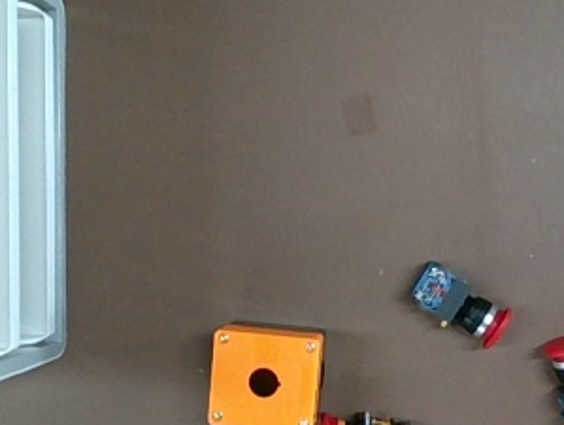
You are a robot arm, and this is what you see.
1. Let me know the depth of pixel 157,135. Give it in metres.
0.608m.
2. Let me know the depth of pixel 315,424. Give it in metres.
0.581m.
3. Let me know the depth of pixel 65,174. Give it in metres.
0.617m.
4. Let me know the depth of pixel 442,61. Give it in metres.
0.579m.
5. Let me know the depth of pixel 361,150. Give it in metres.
0.586m.
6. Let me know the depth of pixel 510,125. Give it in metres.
0.571m.
